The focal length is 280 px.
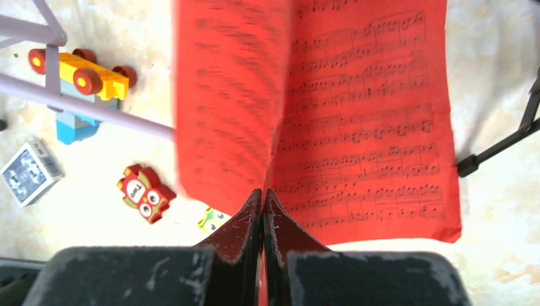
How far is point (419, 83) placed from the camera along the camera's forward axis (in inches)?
9.52

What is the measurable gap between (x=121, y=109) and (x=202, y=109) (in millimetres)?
162

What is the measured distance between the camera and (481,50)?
227 mm

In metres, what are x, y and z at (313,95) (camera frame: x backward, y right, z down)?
(-0.265, 0.042, -0.057)

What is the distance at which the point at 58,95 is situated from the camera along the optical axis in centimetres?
20.8

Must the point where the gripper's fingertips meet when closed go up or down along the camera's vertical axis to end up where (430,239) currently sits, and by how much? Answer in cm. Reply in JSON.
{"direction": "down", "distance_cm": 6.2}

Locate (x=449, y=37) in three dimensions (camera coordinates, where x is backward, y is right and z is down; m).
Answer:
(-0.232, 0.153, -0.100)

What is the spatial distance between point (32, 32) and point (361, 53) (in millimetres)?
325

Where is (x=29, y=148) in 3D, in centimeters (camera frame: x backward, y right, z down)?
(-38.8, -34.3, -0.9)

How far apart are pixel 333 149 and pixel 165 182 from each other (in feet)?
0.70

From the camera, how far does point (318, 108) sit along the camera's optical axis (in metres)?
0.27

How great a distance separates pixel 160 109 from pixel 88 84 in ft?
0.25

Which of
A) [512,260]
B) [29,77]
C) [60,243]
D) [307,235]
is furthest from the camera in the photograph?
[60,243]

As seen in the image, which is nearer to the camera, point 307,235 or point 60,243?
point 307,235

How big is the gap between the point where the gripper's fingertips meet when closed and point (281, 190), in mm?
144

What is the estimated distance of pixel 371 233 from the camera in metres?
0.28

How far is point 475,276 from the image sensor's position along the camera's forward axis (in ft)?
0.86

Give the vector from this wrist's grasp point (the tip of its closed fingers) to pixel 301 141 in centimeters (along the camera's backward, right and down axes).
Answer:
(-12.9, 3.5, -3.4)

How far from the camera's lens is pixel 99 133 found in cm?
36.7

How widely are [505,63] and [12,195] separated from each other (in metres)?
0.67

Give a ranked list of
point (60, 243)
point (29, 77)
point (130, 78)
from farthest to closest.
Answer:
point (60, 243) > point (29, 77) > point (130, 78)

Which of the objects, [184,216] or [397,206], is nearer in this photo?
[397,206]

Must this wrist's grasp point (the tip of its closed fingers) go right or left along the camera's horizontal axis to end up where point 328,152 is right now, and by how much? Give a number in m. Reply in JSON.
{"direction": "right", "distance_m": 0.062}

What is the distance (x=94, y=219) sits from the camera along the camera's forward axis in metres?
0.40

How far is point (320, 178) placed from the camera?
0.924ft

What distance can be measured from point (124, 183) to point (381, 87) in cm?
31.8

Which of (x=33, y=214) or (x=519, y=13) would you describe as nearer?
(x=519, y=13)
